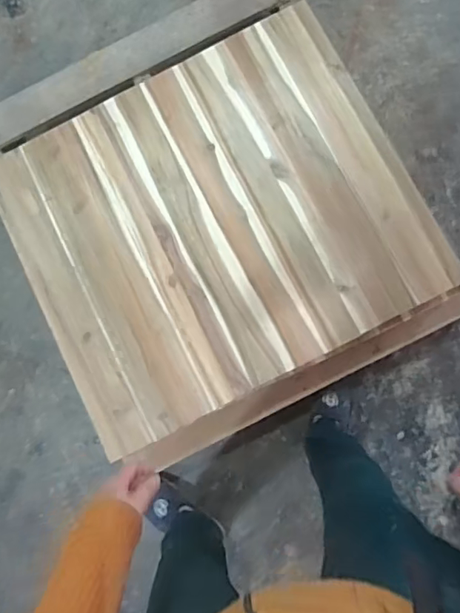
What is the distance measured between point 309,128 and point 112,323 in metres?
0.594

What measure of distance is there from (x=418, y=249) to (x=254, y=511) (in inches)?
29.61

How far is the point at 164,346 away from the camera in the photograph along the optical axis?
3.431ft

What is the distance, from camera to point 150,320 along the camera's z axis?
41.03 inches

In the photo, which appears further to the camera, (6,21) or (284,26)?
(6,21)

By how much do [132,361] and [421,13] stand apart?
1187 millimetres

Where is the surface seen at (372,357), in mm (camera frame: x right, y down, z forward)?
(337, 111, 1200)

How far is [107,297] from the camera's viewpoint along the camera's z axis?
1052 mm

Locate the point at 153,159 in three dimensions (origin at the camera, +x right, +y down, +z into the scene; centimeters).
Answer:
(-16.9, -32.7, 103.5)

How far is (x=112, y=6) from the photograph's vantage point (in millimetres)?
1317

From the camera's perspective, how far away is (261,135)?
3.361 ft

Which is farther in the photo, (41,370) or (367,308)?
(41,370)

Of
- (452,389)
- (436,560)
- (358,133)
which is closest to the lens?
(436,560)

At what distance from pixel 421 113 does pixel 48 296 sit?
1.042m

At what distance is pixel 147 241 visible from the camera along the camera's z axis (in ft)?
3.413

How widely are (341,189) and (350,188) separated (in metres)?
0.017

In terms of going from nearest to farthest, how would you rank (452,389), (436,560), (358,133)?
(436,560), (358,133), (452,389)

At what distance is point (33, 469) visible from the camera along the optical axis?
4.288 feet

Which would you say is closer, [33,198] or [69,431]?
[33,198]

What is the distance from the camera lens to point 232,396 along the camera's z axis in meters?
1.045

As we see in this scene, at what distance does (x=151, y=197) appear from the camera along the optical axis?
103.2 cm

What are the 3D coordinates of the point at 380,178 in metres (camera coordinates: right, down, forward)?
(0.313, -0.271, 0.994)

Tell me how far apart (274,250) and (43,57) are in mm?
938
